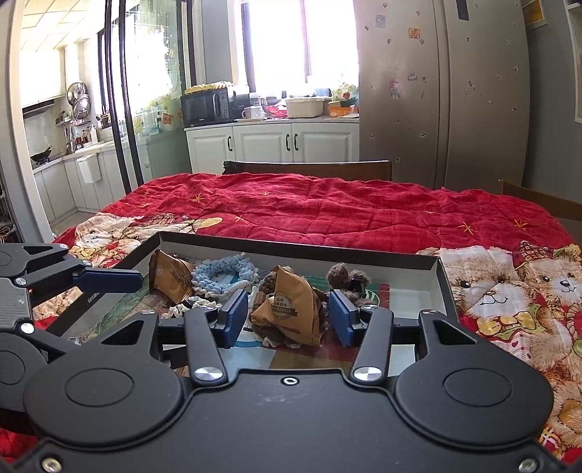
For this image, determine the depth of the spot at (268, 310). Answer: 19 centimeters from the camera.
For this image, determine the depth of the spot at (322, 198). Answer: 46 centimeters from the camera.
For this image, determine the depth of the spot at (134, 139). Answer: 163 centimeters from the camera.
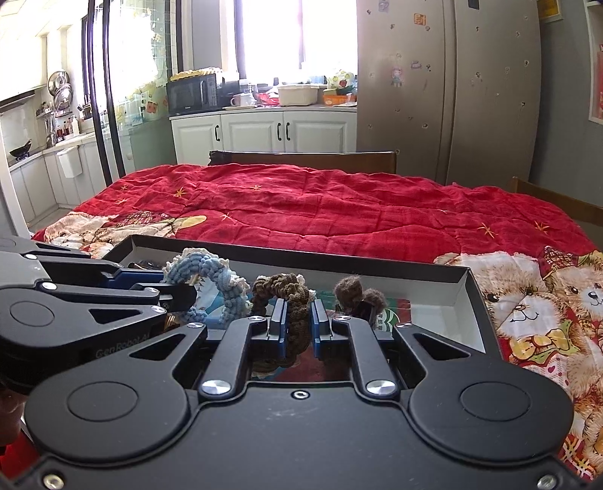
For this image, determine the depth of the spot at (342, 149). Answer: 161 centimeters from the camera.
For this image, determine the depth of the spot at (167, 241). Answer: 25 centimeters from the camera.
For this image, determine the depth of the spot at (296, 108). Answer: 158 centimeters from the camera.
